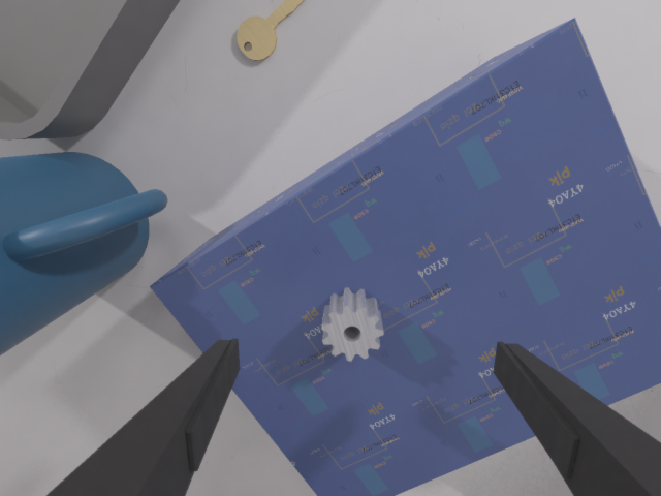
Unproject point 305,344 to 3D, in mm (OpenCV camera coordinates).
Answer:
(-10, 38, 154)

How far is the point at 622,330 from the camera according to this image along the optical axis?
5.72 inches

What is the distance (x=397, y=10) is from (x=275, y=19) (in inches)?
2.23

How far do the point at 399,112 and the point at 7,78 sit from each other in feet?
0.64

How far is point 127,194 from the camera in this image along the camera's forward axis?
0.20 meters

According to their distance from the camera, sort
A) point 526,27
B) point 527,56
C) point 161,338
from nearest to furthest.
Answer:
point 527,56
point 526,27
point 161,338

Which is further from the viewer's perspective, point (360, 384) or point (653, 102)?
point (653, 102)

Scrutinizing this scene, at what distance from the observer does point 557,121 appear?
0.12 metres

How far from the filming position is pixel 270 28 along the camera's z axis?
18.2 centimetres

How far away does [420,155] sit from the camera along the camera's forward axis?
0.13 m

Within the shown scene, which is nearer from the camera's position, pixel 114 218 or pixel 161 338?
pixel 114 218

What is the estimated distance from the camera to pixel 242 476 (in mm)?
267

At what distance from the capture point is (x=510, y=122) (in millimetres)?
126

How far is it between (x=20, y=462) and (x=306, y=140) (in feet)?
0.99

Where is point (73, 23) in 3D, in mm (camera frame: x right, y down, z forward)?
(-122, -107, 185)

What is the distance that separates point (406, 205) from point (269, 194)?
3.74 inches

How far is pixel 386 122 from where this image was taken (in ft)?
0.64
